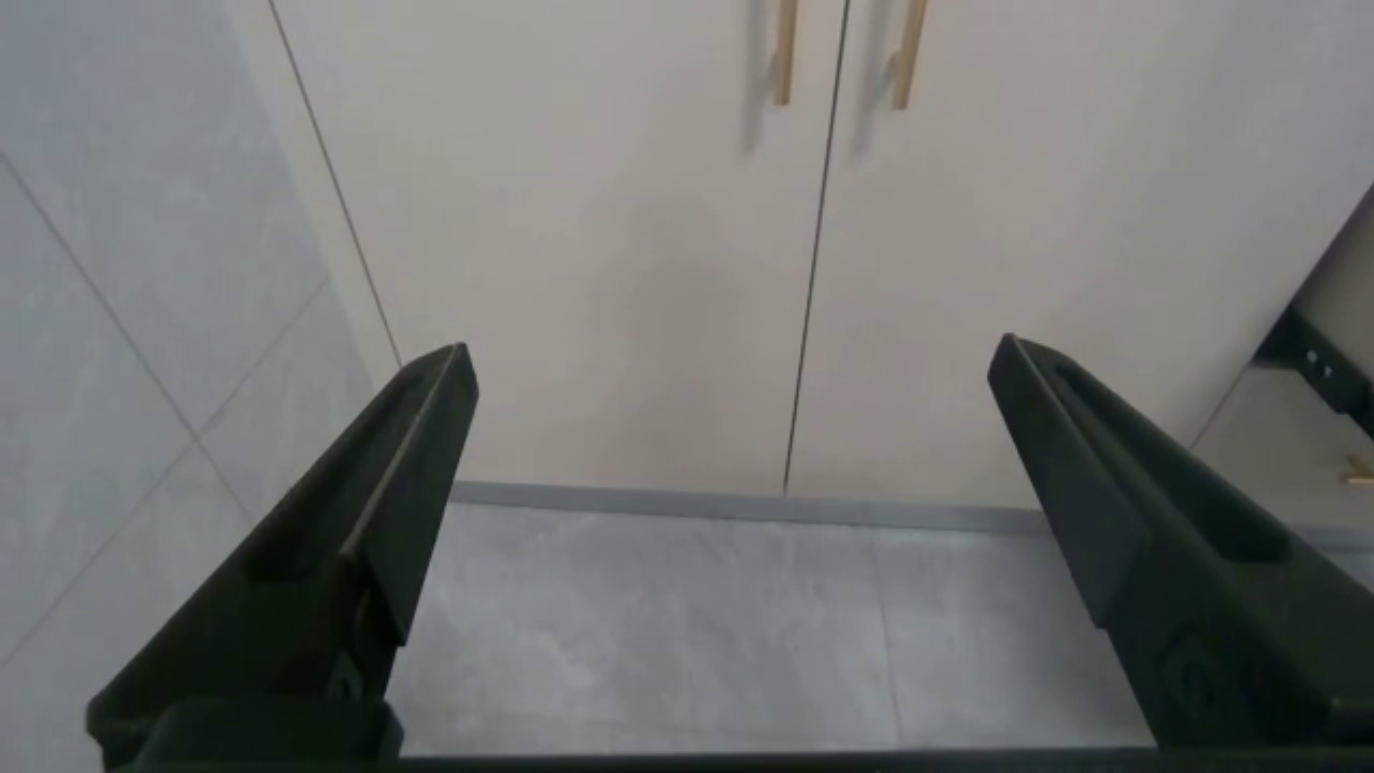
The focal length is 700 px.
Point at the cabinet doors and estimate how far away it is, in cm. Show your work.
Pixel: (836, 237)
Endpoints: (821, 254), (1321, 254)
Size in the image = 1321 - 821 = 500 px
Actual size ≈ 42.1 cm
Depth = focal length * actual size / size in the image = 700 * 42.1 / 500 = 58.9 cm
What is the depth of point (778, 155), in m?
0.55
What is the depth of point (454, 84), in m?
0.52
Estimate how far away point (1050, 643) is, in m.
0.83
